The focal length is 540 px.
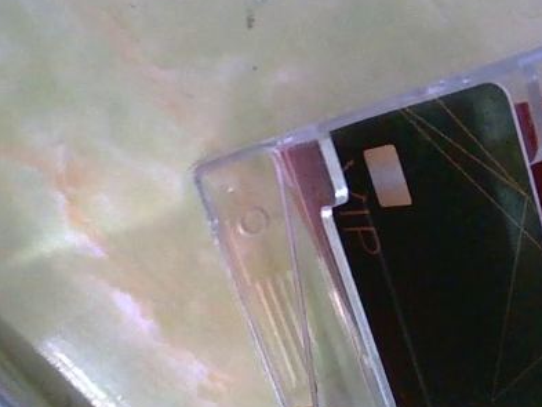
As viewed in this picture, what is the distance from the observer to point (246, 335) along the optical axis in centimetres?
14.7

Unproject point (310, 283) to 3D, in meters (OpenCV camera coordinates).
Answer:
(0.011, 0.022, 0.144)

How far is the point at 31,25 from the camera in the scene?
0.14m

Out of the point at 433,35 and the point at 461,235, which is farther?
the point at 433,35

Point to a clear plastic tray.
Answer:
[246, 228]

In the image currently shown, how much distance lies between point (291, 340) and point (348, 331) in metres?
0.02

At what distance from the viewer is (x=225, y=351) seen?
14.7 centimetres

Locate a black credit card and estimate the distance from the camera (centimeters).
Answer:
(459, 269), 8.6 centimeters

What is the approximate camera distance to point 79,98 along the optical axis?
0.14 metres

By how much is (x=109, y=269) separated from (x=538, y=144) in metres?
0.11

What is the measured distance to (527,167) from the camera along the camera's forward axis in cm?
7.3

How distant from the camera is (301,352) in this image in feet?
0.48

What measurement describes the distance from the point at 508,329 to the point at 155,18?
0.11m

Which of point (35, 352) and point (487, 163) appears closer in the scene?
point (487, 163)

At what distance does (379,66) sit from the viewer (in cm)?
13.8

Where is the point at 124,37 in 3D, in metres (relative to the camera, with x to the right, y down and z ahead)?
(-0.036, -0.041, 0.137)

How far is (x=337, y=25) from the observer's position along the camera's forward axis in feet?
0.45

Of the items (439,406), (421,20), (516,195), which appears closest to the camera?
(516,195)

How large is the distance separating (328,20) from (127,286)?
0.284 feet
